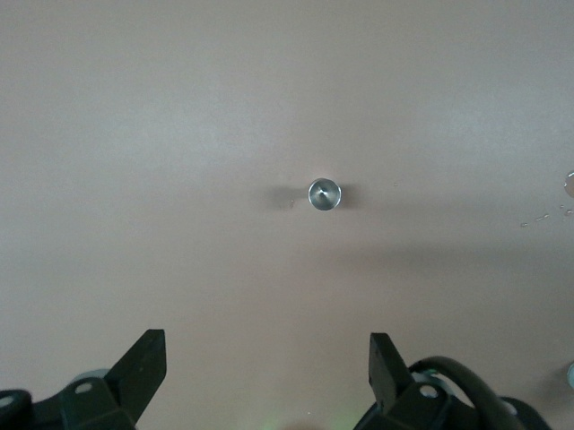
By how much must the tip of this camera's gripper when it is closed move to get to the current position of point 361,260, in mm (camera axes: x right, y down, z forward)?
(146, 15, 488)

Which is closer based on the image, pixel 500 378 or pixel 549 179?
pixel 549 179

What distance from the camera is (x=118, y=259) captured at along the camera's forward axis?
0.670m

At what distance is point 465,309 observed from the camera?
0.661m

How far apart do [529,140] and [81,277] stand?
87.4cm

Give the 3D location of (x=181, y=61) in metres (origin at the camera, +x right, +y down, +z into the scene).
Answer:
(-0.190, -0.277, 0.608)

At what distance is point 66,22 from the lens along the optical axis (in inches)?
23.81

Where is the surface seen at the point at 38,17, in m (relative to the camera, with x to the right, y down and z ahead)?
(-0.440, -0.353, 0.605)

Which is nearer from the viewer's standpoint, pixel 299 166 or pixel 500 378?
pixel 299 166

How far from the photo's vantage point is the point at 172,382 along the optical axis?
0.707 meters

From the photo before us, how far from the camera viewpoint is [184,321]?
0.685m

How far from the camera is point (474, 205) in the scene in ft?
2.065

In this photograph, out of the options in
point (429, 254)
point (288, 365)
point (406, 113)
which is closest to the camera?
point (406, 113)

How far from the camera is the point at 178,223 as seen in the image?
2.146 ft

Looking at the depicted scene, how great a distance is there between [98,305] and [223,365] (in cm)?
27.6

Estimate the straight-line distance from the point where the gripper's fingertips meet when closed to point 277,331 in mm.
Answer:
541

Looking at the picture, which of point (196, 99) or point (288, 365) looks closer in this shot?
point (196, 99)

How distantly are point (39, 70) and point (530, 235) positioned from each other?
3.086 feet

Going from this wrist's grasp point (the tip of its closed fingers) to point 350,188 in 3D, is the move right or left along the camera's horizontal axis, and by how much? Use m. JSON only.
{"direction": "right", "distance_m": 0.120}

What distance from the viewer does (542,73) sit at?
23.19 inches

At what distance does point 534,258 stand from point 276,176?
1.651 feet

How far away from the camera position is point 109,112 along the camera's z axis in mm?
626

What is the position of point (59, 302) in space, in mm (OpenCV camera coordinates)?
(-460, 167, 688)

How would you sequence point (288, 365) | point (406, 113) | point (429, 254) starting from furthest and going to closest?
point (288, 365)
point (429, 254)
point (406, 113)

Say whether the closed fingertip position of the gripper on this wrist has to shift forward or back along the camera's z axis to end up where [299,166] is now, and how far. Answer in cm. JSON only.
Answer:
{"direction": "forward", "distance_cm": 46.5}

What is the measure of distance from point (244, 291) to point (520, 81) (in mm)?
618

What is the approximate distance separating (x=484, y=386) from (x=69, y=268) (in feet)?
2.471
